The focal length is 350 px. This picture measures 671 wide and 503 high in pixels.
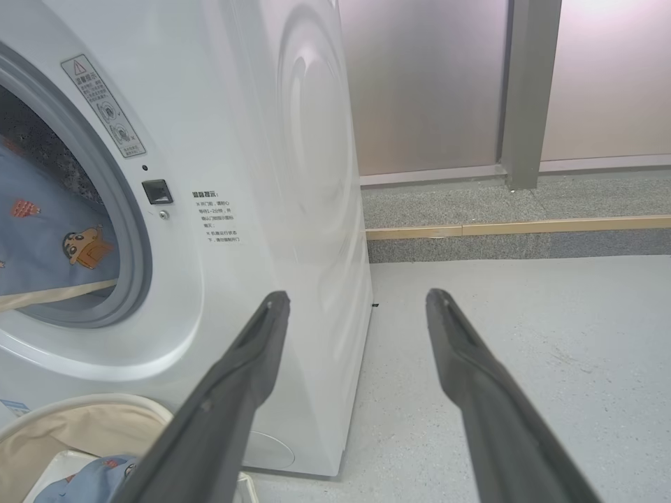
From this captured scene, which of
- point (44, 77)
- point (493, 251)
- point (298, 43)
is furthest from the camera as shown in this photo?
point (493, 251)

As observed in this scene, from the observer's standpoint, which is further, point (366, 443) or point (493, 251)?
point (493, 251)

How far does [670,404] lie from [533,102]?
2.694ft

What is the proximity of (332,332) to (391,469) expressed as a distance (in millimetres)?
248

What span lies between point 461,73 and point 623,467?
41.23 inches

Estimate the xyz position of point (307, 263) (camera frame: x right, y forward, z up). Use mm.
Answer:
(-33, 401, -14)

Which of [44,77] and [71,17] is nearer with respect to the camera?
[71,17]

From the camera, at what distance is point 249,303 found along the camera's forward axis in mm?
345

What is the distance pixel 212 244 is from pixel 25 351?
410mm

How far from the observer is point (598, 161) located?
106.4 centimetres

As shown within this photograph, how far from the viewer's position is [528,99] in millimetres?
958

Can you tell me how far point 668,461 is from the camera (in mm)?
460

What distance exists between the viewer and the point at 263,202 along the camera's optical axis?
300 mm

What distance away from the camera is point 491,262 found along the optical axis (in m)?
0.974

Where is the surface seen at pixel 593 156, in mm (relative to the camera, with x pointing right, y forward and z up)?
(859, 1078, 317)

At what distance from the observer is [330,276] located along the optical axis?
49.4 cm

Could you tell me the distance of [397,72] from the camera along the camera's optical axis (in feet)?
3.497
